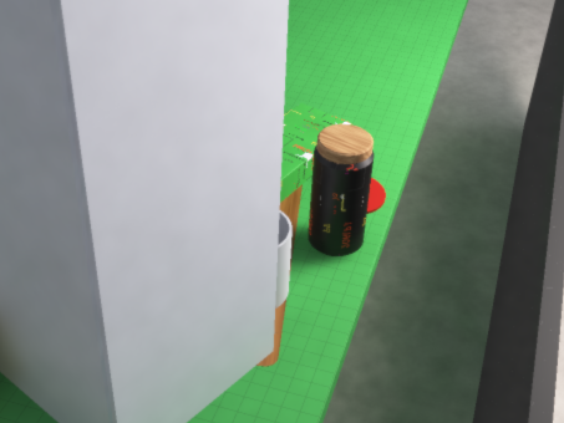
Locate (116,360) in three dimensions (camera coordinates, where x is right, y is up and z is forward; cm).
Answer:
(-13.4, -12.0, 69.9)

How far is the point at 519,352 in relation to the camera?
93.2 cm

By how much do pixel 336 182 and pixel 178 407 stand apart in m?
0.306

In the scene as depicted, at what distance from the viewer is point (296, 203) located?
1110 millimetres

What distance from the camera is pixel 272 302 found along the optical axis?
0.860 meters

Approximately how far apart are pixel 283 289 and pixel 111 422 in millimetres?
272

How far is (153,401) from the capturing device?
0.770 meters

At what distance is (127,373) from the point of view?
720 millimetres

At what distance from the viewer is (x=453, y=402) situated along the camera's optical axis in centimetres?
162.0

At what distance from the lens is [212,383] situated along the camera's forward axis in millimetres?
839

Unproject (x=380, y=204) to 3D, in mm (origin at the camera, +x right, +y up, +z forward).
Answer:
(128, 9, 1108)

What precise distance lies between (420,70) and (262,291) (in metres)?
0.691

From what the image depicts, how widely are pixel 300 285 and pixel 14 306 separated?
34.1cm

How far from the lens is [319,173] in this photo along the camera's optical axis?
965 millimetres

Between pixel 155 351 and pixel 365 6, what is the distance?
1.013m

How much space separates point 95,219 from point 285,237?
375 millimetres

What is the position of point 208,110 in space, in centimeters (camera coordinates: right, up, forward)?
(-5.5, 7.6, 64.6)

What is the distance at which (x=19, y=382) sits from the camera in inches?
33.56
